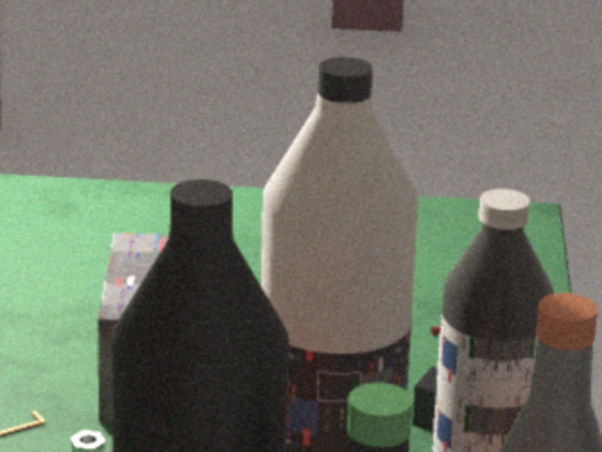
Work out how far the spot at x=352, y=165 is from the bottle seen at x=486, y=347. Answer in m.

About 0.189 m, straight-line.

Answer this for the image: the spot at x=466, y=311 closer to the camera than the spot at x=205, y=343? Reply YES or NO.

NO

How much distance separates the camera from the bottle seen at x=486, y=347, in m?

1.272 m from the camera.

